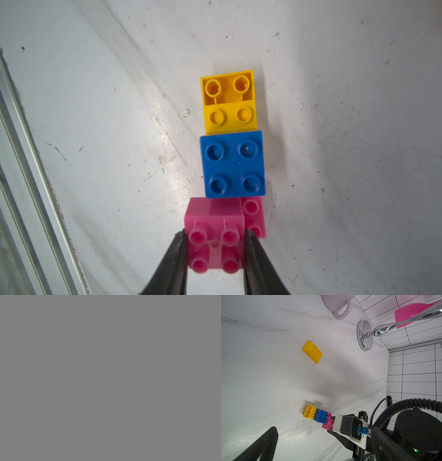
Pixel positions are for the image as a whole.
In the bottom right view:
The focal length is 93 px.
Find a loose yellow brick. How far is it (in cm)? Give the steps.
Location: (312, 354)
Edge pixels: (305, 343), (320, 358)
Apparent span = sqrt((320 - 305)^2 + (358 - 343)^2) = 21 px
Real span: about 6.2 cm
Distance = focal length * real span / apparent span = 93 * 6.2 / 21 = 27.5 cm
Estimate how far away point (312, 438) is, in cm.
29.3
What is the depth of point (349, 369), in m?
0.428
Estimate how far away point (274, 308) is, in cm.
22.4
